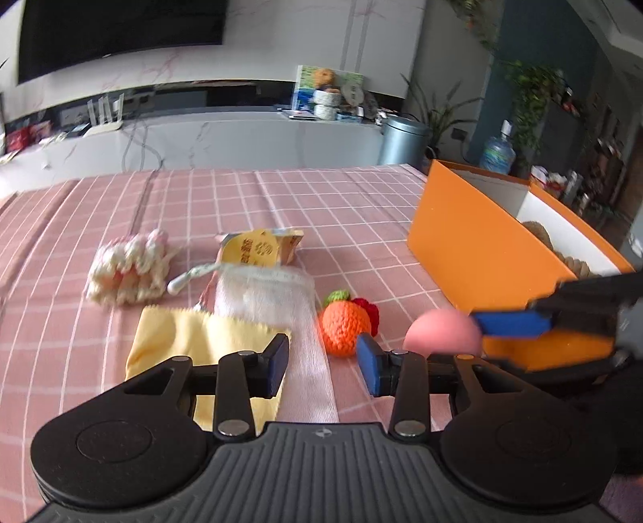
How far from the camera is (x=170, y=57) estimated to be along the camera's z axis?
3.644 feet

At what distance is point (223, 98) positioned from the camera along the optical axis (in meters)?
1.37

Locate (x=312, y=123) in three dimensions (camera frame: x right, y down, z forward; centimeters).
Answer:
(-4.8, -69.1, 139.4)

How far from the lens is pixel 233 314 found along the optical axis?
0.20 meters

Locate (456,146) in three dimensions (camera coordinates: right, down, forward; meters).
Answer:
(1.072, -0.919, 2.099)

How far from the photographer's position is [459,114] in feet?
6.29

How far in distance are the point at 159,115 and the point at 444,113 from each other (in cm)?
166.9

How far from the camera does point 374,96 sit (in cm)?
164.0

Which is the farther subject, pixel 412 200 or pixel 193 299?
pixel 412 200

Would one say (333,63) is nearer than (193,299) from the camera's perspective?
No

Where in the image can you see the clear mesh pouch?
(277,306)

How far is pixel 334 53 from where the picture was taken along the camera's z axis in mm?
1395

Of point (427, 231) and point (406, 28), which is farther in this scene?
point (406, 28)

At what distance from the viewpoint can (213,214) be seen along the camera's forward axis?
362mm

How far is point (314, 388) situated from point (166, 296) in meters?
0.15

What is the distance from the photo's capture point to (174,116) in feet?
4.07

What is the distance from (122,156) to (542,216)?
5.006 ft

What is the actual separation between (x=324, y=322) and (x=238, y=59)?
1.57 m
